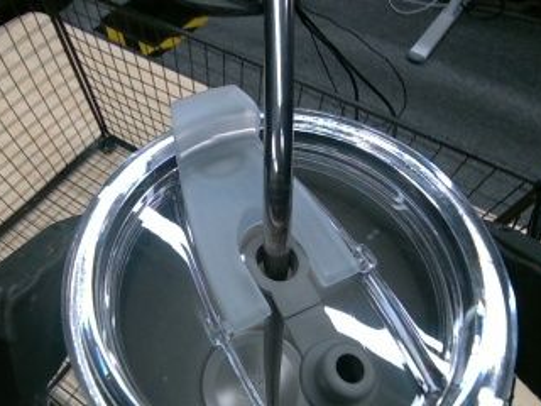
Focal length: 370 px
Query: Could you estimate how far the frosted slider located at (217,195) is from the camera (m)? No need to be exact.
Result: The depth of the frosted slider located at (217,195) is 0.07 m.
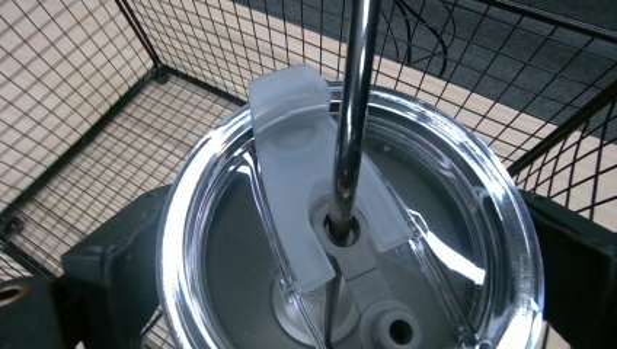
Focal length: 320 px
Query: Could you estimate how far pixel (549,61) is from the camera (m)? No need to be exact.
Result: The depth of pixel (549,61) is 1.14 m.
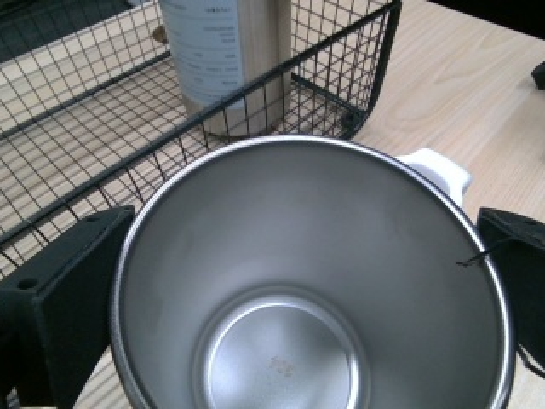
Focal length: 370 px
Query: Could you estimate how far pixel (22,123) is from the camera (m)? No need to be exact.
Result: The depth of pixel (22,123) is 0.31 m.
